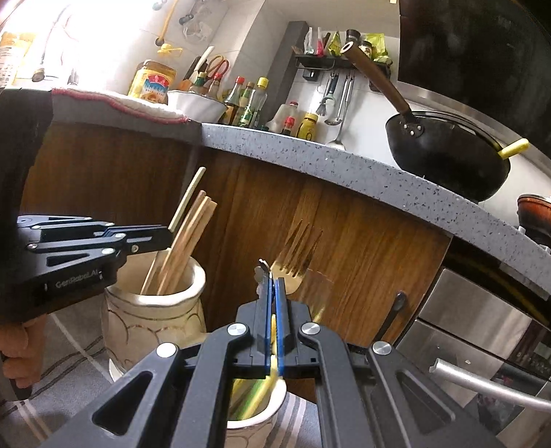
**Question:** please estimate depth for point (390, 69)
**Answer:** about 66 cm

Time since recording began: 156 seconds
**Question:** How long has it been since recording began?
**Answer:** 156 seconds

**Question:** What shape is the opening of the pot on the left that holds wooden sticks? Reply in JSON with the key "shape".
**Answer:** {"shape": "round"}

**Question:** Need the closer of the cream crock at (152, 320) and the gold fork at (295, 253) to the camera.
**Answer:** the cream crock

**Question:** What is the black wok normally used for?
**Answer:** Frying food

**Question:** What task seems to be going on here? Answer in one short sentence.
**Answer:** Kitchen utensils are being moved into or out of pots with grippers.

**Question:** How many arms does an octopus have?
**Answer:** Eight arms

